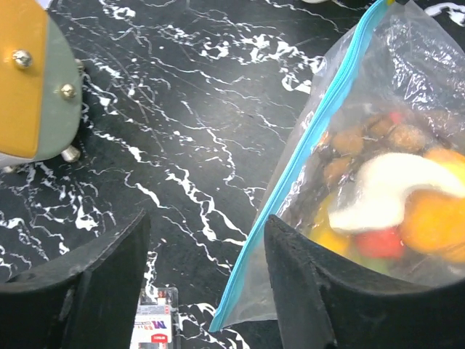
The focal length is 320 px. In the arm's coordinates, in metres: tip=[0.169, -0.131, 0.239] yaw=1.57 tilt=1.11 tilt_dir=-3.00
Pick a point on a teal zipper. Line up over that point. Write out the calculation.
Teal zipper: at (338, 90)
Going straight down, the gripper lands at: (264, 234)
Error right in the image ≈ 0.071 m
Error up in the image ≈ 0.080 m
Image right, in the arm's axes = (cos(yaw), sin(yaw)) = (cos(1.57), sin(1.57)) = (0.001, 1.000)
Image up, in the arm's axes = (-sin(yaw), cos(yaw)) = (-1.000, 0.001)
Move = error right · image right + error up · image up = 0.071 · (0.001, 1.000) + 0.080 · (-1.000, 0.001) = (-0.080, 0.071) m
Target = tip + move = (0.169, -0.131) + (-0.080, 0.071) = (0.089, -0.060) m
Length of the move = √((-0.080)² + 0.071²) = 0.107 m
Lined up to begin with (within 0.02 m)? 0.107 ≥ 0.02, so no
